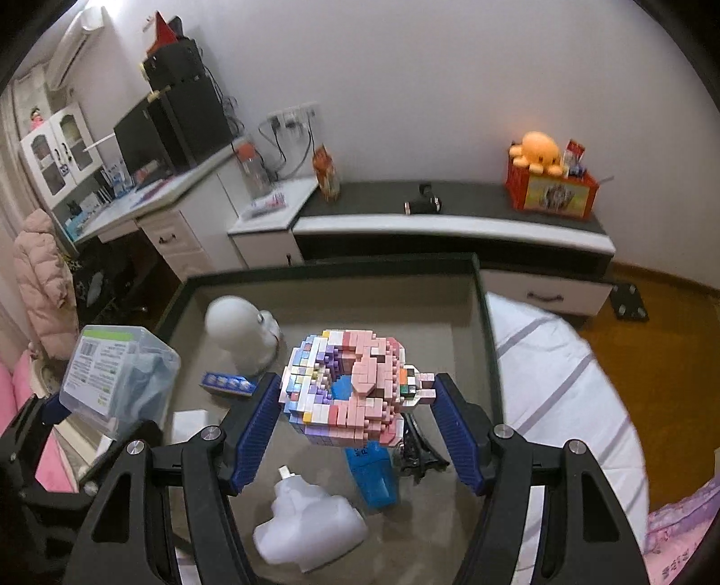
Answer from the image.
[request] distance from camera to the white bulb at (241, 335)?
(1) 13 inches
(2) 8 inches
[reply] (2)
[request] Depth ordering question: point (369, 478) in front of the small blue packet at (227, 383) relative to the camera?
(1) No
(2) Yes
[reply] (2)
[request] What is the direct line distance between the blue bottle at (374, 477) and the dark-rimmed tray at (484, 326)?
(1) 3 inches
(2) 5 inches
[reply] (2)
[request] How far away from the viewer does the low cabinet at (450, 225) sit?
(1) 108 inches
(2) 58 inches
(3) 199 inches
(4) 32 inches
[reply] (4)
